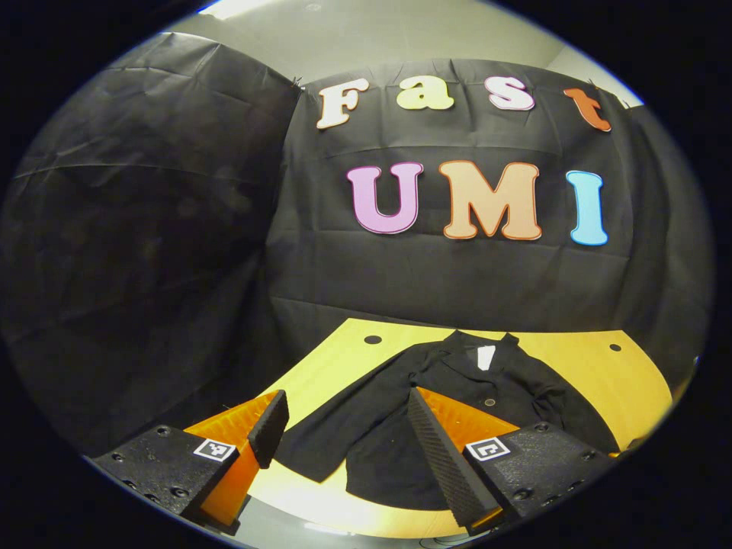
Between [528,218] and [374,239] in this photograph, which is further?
[374,239]

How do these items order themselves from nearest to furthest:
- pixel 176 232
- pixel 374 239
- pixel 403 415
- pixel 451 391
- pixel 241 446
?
1. pixel 241 446
2. pixel 403 415
3. pixel 451 391
4. pixel 176 232
5. pixel 374 239

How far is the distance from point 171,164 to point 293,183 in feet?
1.85

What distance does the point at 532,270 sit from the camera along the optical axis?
66.1 cm

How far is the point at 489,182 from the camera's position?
0.66 metres

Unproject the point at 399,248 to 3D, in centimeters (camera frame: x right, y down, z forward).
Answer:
(11.8, -10.2, 84.3)

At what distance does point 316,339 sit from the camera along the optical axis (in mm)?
985

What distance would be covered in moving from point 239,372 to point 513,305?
1.04 metres

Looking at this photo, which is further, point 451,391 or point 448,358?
point 448,358

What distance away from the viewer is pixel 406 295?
85.6 cm

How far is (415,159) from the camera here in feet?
2.45

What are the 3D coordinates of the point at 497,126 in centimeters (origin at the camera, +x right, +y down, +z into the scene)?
(47.4, -59.1, 60.0)

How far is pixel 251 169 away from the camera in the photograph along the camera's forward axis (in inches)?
30.49

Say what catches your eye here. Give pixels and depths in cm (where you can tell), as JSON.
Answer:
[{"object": "round yellow wooden table", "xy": [588, 366]}, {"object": "black buttoned jacket", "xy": [394, 432], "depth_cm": 30.2}]

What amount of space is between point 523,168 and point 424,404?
837 millimetres

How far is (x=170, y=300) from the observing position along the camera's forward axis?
507mm

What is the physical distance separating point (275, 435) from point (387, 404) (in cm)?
33.7

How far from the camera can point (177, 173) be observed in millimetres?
473
